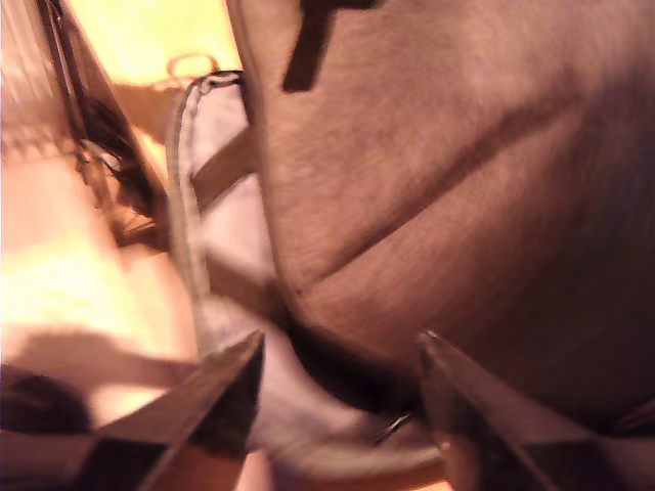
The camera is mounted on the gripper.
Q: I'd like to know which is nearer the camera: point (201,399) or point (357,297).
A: Point (201,399)
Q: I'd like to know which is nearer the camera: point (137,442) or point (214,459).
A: Point (137,442)
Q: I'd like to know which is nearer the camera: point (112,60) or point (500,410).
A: Point (500,410)
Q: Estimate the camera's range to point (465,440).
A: Roughly 99 millimetres
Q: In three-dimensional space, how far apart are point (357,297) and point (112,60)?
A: Roughly 348 millimetres
